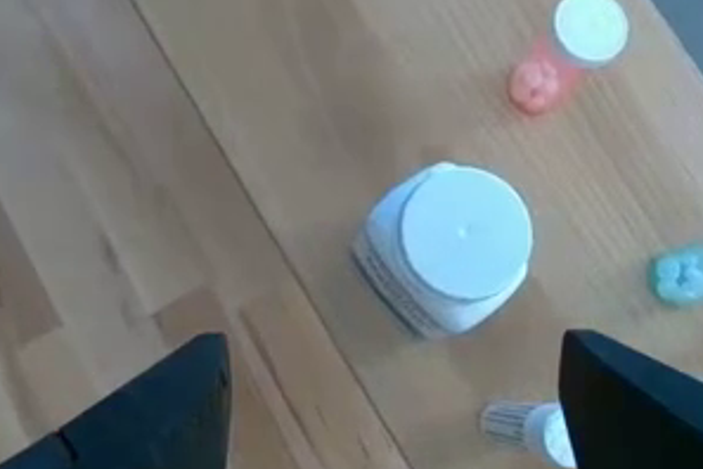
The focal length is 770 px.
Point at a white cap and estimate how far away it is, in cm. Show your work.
Position in the image: (465, 226)
Edge pixels: (401, 233), (531, 233)
Apparent size = 531 − 401 = 130 px
Real size ≈ 3.8 cm
Depth = focal length × real size ÷ apparent size = 770 × 3.8 ÷ 130 = 22.5 cm
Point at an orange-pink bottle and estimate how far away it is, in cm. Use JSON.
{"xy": [585, 41], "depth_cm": 26.3}
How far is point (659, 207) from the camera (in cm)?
31.9
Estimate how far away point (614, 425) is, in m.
0.089
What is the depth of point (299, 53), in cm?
31.9
